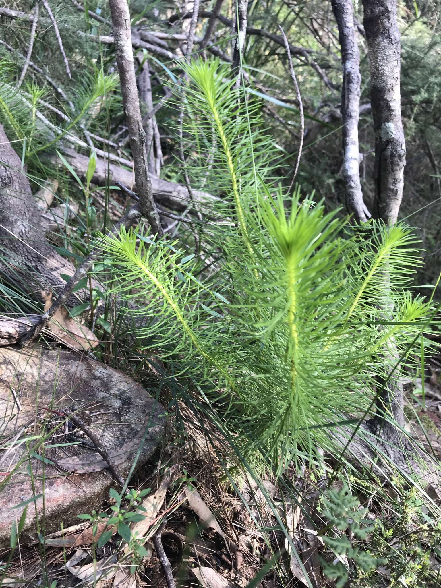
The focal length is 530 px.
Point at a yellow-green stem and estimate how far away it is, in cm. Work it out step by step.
Location: (233, 183)
Endpoints: (213, 103), (256, 277)
Apparent size = √((256 - 213)² + (277 - 103)²) = 179 px
Physical size ≈ 23.7 cm
Distance from the camera = focal length · physical size / apparent size = 530 · 23.7 / 179 = 70.2 cm
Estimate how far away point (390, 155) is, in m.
0.848
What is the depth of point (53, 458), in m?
0.711
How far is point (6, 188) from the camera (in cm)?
91.7
